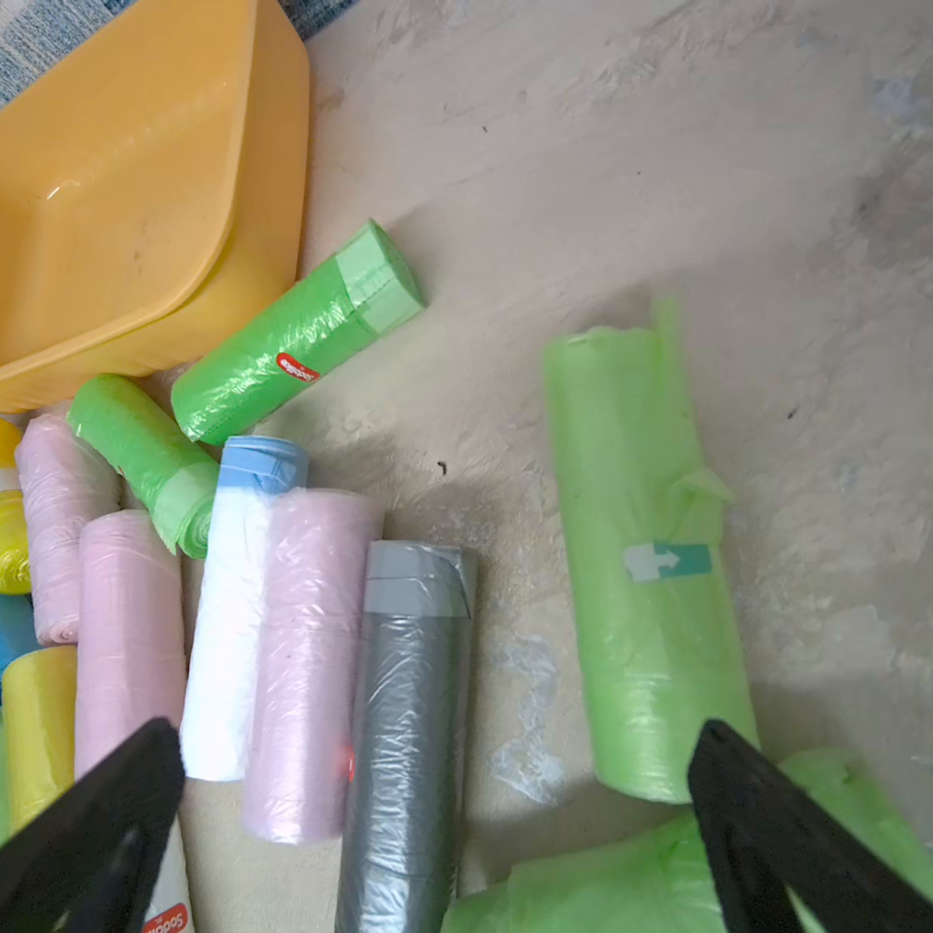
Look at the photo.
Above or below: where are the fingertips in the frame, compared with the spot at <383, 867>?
above
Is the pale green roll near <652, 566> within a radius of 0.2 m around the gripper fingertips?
yes
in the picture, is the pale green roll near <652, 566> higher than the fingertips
yes
